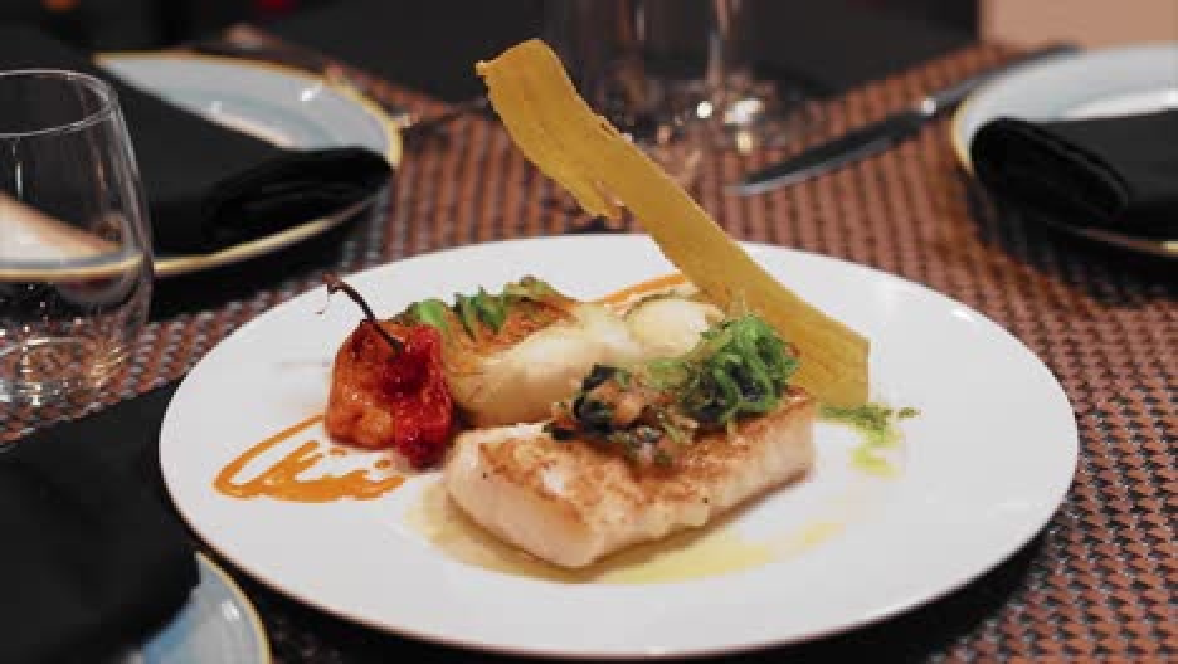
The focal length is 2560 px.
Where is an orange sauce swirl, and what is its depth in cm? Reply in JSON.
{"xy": [293, 474], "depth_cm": 77.0}
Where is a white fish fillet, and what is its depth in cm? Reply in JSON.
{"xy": [617, 491], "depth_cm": 72.2}
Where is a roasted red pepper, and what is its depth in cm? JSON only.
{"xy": [391, 393], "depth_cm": 79.1}
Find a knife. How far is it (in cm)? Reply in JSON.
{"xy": [874, 134], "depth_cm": 106.9}
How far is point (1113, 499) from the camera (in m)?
0.781
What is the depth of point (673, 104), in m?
1.019
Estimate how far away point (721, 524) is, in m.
0.747
